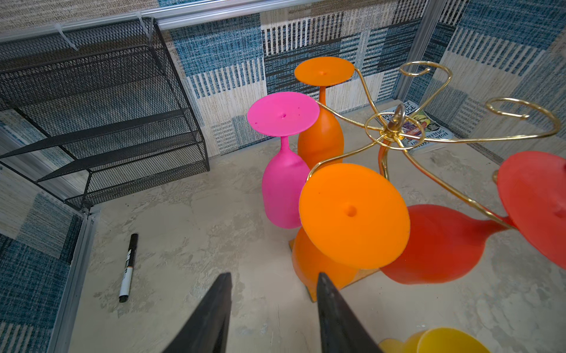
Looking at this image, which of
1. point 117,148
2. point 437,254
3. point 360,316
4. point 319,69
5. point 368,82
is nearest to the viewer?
point 437,254

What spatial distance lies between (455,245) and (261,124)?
213 millimetres

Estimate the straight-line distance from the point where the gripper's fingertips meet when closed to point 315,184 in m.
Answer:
0.082

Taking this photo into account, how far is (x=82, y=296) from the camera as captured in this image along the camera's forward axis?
433 mm

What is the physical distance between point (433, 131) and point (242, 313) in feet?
2.368

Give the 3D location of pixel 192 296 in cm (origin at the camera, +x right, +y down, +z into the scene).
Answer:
(-16.6, 24.7, 41.6)

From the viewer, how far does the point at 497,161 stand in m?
0.597

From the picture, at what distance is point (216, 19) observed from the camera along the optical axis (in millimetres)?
405

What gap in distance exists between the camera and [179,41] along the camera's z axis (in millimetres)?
462

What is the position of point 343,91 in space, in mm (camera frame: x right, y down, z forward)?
(267, -275, 735)

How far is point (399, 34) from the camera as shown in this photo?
663 mm

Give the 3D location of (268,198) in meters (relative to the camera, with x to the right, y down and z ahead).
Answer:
(-0.004, 0.038, 0.289)

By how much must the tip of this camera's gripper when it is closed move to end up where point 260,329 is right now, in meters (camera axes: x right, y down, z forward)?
(-0.021, 0.228, 0.276)

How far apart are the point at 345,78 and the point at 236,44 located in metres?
0.379

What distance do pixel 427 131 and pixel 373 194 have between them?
0.652 metres

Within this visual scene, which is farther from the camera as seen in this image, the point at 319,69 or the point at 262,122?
the point at 319,69

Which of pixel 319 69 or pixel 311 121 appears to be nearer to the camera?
pixel 311 121

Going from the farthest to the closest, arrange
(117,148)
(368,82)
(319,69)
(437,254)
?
(368,82) → (117,148) → (319,69) → (437,254)

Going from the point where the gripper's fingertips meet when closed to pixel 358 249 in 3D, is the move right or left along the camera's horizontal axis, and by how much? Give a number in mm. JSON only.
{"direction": "right", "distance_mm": 57}

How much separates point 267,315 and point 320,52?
0.663 metres

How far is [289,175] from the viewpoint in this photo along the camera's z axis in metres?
0.254

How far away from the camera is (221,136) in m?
0.665

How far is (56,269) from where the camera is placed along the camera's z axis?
19.40 inches

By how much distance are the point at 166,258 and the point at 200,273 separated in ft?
0.314

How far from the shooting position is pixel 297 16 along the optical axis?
51.7 centimetres

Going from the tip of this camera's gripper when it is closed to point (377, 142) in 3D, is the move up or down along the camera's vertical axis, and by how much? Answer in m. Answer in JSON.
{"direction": "up", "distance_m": 0.078}
